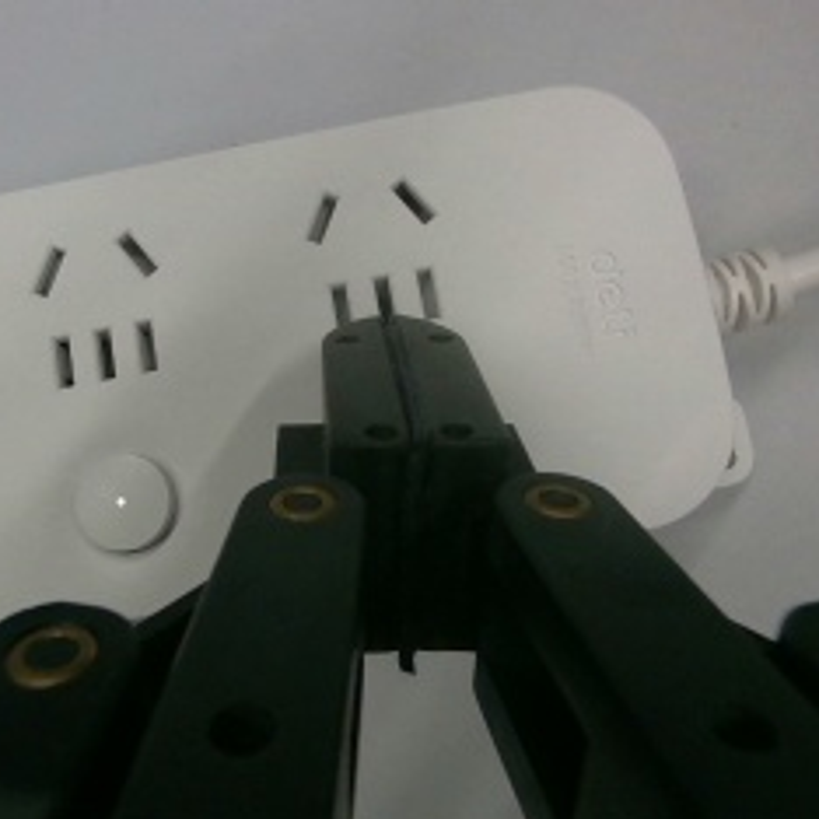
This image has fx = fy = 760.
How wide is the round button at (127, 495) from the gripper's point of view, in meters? about 0.014 m
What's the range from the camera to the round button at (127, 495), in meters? about 0.109 m
